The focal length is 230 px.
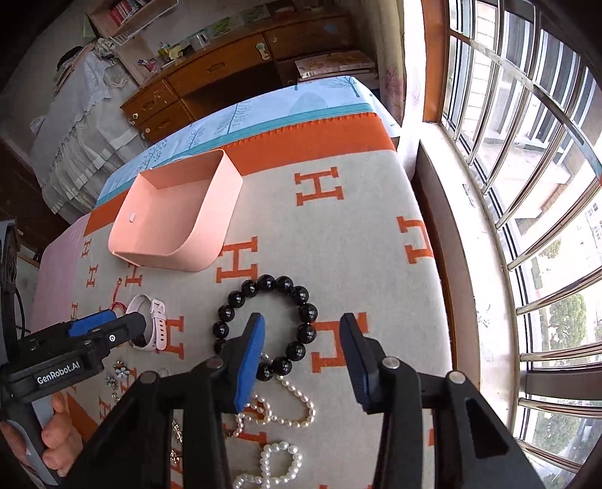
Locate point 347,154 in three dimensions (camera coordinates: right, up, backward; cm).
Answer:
(5.0, 11.2, -22.6)

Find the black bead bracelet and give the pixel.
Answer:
(269,324)

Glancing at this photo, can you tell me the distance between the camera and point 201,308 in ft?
0.673

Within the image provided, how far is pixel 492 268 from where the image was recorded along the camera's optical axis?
438 mm

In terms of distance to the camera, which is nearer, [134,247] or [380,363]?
[380,363]

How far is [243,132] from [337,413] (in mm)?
360

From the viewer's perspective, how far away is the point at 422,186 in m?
0.695

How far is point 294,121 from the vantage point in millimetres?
277

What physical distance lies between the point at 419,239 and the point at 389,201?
0.148 feet

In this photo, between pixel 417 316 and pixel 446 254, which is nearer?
pixel 417 316

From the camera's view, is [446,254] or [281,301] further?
[446,254]

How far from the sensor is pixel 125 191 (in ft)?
1.179

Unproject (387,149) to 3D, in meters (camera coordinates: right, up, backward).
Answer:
(0.093, 0.119, -0.217)

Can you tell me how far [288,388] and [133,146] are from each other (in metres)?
1.493

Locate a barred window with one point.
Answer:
(527,188)

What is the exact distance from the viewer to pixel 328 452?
13.0 centimetres

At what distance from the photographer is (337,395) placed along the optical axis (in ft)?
0.484

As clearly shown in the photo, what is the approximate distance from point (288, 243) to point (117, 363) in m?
0.281

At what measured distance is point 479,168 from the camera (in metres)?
0.513
